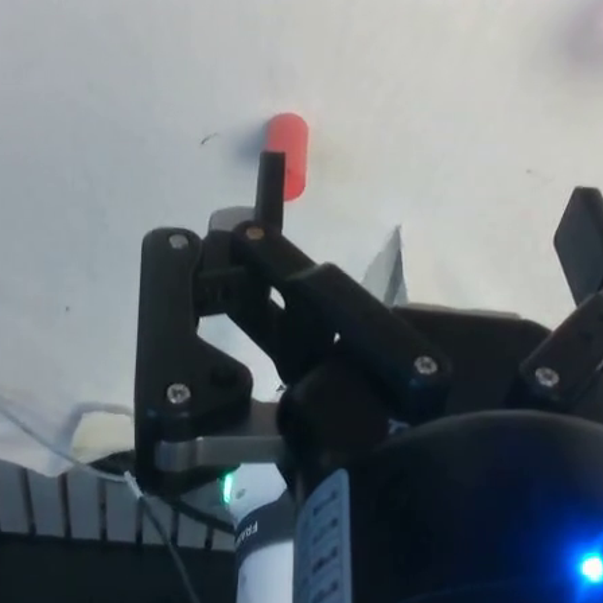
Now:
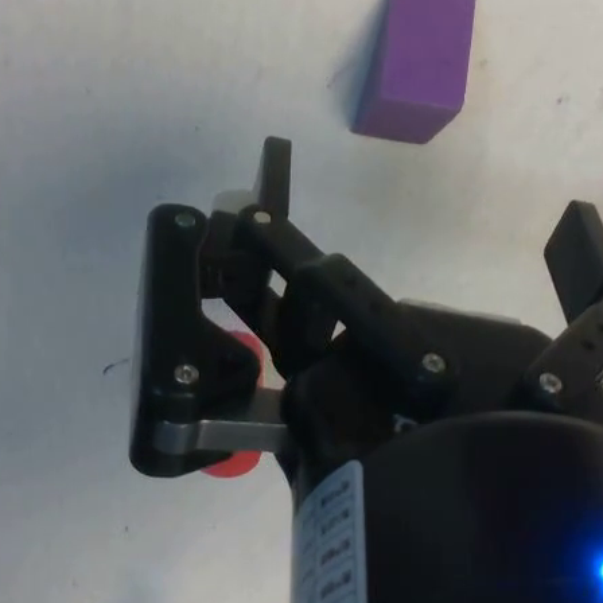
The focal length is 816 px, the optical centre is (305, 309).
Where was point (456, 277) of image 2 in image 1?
[439, 72]
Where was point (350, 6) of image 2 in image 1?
out of view
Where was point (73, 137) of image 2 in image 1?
out of view
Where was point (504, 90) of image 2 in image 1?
out of view
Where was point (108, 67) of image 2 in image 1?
out of view
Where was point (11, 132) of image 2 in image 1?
out of view
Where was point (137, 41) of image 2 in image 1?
out of view
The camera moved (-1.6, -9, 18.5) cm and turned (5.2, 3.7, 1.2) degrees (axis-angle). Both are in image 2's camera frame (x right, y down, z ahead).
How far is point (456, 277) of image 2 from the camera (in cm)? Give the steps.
In image 1: (439, 72)
Lens distortion: small
Corrected for the turn = (439, 72) rotated by (-5.2, -3.7, -1.2) degrees = (379, 150)
Shift in y = 150 - 277 = -127 px
Pixels from centre = 150 - 309 = -159 px
Depth = (focal length * move down - pixels from centre * move ahead) / shift = (816 * (-9) - (-159) * 18.5) / (-127) = (-7344 - (-2941.5)) / (-127) = -4402.5 / (-127) = 34.7 cm
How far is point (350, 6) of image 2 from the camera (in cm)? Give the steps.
In image 1: out of view, so can't triangulate
Depth ≈ 27.5 cm
